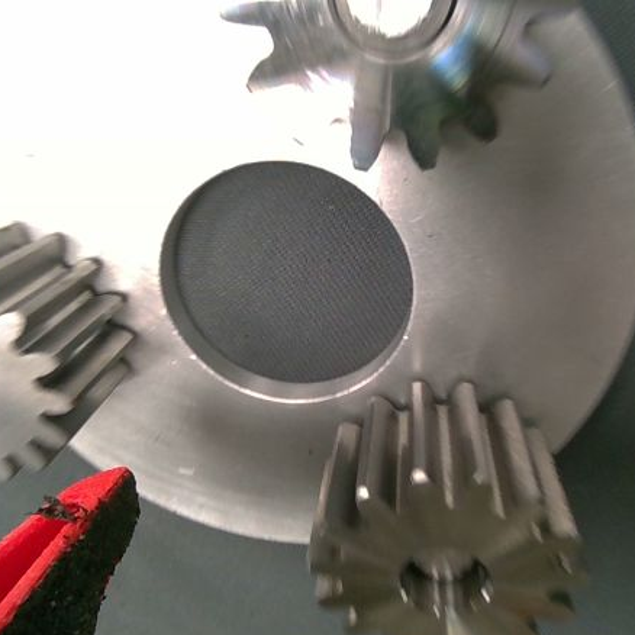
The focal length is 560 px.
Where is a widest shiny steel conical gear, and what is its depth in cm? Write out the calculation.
Position in the image: (447, 526)
Opposite edges: (317, 503), (580, 537)
Apparent size = √((580 - 317)² + (537 - 503)²) = 265 px
Actual size ≈ 4.7 cm
Depth = focal length · actual size / apparent size = 560 · 4.7 / 265 = 9.9 cm
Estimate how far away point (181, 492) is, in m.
0.136
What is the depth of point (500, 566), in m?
0.097
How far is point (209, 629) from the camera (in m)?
0.172
